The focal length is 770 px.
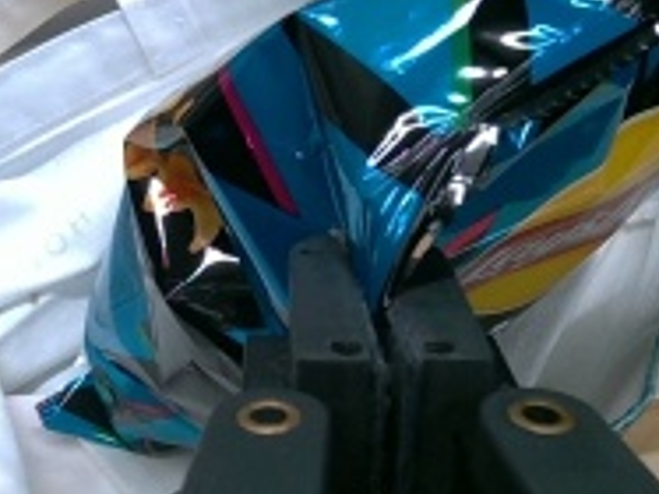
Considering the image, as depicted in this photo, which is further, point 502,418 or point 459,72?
point 459,72

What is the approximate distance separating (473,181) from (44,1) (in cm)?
34.0

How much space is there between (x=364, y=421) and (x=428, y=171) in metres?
0.035

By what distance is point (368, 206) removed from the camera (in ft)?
0.335

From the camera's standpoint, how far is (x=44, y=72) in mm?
279

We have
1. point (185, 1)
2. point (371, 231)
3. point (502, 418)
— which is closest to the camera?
point (502, 418)

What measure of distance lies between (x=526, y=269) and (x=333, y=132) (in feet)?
0.142

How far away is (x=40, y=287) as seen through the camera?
0.268 metres

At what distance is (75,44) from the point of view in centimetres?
28.2

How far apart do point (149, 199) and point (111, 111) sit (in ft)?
0.564

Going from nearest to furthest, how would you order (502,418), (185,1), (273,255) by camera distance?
(502,418), (273,255), (185,1)

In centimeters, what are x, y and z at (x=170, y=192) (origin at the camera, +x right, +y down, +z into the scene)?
(-2.8, -1.0, 13.5)

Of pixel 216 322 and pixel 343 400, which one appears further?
pixel 216 322

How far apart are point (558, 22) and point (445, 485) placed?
0.063 m

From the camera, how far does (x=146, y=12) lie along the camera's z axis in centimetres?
28.5

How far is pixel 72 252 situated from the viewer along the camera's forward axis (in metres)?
0.274

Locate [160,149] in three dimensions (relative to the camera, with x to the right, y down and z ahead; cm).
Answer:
(-3.0, -1.7, 13.6)

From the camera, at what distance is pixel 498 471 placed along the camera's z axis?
0.067 meters

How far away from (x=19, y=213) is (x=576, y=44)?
0.229 meters

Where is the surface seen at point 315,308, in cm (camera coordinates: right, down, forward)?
(-0.2, 0.7, 9.0)

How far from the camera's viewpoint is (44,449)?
238 millimetres

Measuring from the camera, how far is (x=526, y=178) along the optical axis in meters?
0.108

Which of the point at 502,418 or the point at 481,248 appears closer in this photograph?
the point at 502,418
